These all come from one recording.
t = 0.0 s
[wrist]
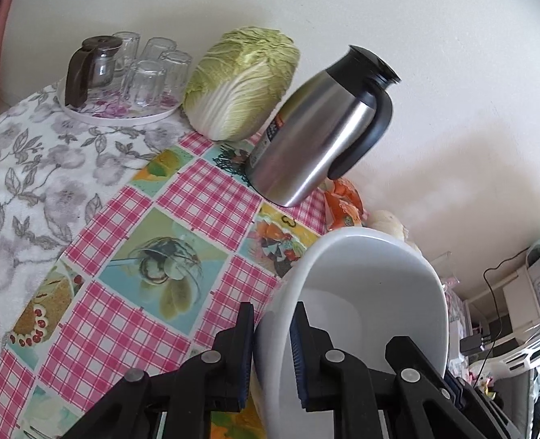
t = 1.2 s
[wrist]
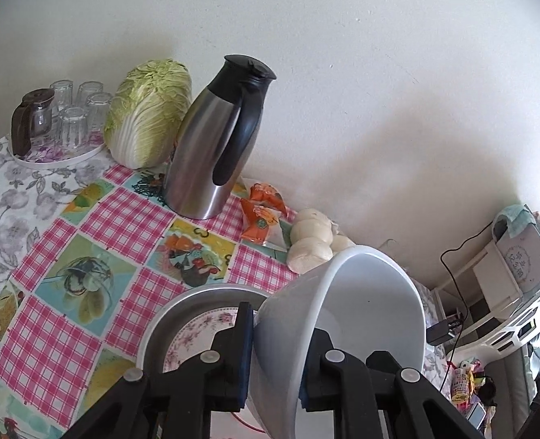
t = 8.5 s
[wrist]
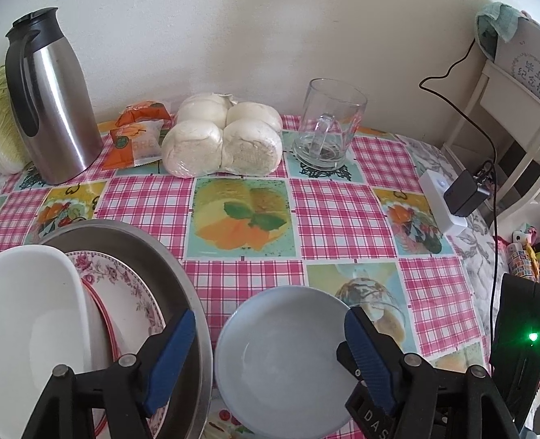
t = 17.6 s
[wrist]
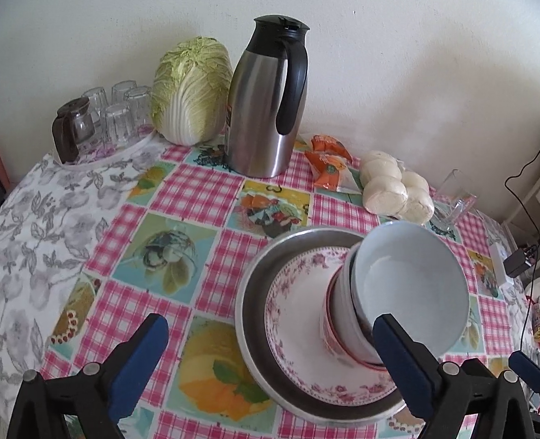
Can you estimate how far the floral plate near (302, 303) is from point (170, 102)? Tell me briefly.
They're about 14.6 inches apart.
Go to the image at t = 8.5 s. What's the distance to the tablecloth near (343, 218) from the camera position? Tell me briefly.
The camera is 11.6 inches from the tablecloth near (343, 218).
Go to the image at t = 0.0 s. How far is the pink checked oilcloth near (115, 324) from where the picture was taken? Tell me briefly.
Around 7.5 inches.
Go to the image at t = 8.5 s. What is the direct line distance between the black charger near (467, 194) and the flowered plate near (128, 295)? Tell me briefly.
approx 16.4 inches
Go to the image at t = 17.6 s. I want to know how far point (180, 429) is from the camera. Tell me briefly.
It's 6.7 inches away.
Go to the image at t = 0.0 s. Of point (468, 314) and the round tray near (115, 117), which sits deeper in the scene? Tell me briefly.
Looks like point (468, 314).
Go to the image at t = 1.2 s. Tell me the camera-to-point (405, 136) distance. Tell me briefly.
Estimated at 18.6 inches.
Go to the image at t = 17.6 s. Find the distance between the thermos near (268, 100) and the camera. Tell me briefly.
It's 13.3 inches away.
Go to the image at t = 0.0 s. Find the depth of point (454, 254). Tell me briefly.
It's about 23.8 inches away.
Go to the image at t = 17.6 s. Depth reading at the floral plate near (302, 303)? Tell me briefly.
Approximately 10.3 inches.
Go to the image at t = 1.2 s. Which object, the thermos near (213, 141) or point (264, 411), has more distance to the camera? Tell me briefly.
The thermos near (213, 141) is further.
